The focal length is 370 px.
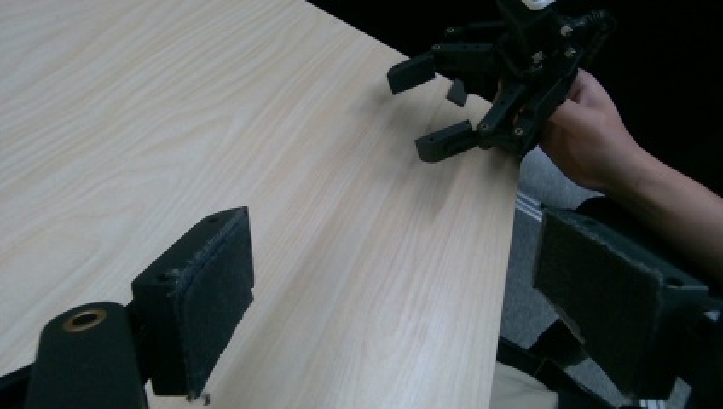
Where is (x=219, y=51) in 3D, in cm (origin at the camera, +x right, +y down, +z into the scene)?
(-12.4, -13.3, 31.9)

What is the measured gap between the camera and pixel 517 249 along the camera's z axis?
1157 mm

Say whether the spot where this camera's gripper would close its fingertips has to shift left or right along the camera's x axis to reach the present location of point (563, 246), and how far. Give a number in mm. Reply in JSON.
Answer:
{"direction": "right", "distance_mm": 38}

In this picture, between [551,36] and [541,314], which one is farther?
[541,314]

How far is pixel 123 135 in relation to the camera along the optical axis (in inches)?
9.31

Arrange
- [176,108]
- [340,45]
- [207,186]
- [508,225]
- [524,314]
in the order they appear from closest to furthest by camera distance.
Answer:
[207,186] → [176,108] → [508,225] → [340,45] → [524,314]

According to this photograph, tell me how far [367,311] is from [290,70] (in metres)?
0.229

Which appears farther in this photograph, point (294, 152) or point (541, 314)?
point (541, 314)

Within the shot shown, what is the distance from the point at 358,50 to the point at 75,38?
0.807 feet

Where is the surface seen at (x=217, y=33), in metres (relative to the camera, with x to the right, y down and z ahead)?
(-0.131, -0.156, 0.334)

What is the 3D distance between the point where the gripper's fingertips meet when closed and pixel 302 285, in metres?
0.118

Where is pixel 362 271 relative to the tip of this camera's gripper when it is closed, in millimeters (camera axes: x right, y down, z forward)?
(-9, 35, 121)

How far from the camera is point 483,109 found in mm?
402

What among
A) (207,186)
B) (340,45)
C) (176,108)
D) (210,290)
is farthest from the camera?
(340,45)

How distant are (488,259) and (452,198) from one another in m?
0.057

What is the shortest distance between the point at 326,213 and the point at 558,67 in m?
0.187

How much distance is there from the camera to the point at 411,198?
0.945 ft

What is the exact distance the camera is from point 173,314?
0.064 meters

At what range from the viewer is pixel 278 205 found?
24.4 cm

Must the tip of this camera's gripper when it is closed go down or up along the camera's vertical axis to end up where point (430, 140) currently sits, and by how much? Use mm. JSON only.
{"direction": "up", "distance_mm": 52}

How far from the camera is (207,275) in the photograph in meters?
0.074

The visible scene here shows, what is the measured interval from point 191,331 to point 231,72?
0.937 ft

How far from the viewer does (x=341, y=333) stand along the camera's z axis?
206 mm

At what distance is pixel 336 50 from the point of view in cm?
38.1

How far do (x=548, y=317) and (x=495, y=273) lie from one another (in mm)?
914

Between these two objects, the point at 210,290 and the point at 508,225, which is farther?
the point at 508,225

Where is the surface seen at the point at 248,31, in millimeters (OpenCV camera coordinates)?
(-108, -165, 351)
